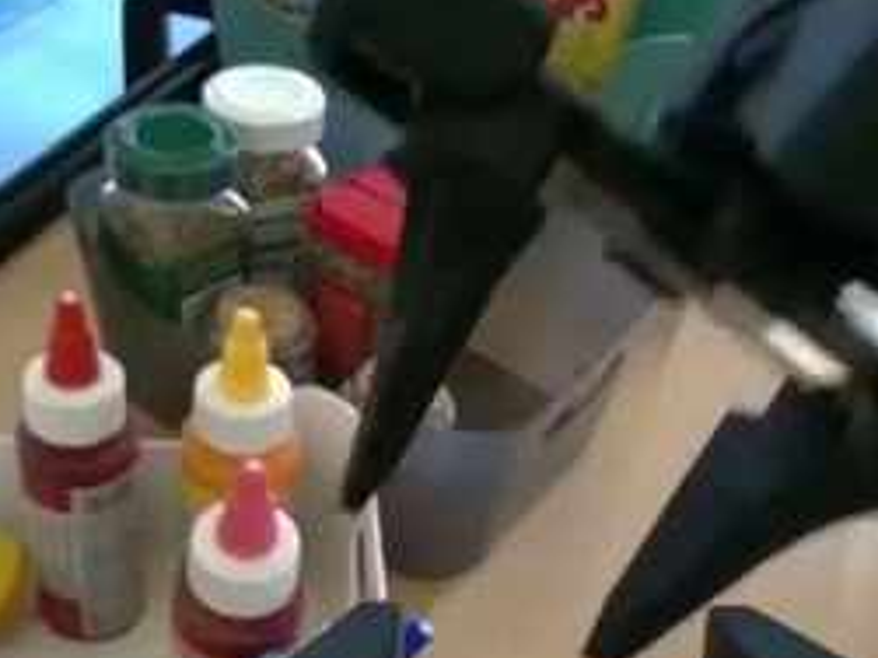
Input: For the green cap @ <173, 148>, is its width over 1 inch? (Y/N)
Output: Y
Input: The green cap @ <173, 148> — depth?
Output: 15.4 inches
